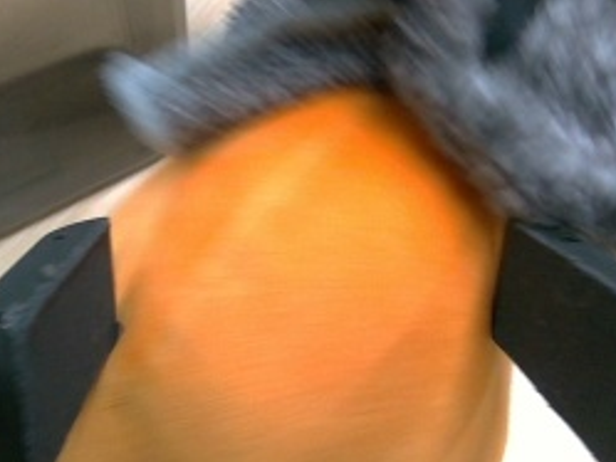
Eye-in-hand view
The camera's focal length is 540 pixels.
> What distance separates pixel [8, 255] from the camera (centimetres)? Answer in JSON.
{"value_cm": 23.4}
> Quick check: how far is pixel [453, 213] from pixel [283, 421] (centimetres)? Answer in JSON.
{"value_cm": 4.4}
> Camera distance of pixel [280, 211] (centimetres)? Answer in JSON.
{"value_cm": 8.7}
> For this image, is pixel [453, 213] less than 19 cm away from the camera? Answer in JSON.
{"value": true}
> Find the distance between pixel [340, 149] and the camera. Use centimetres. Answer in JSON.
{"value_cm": 9.2}
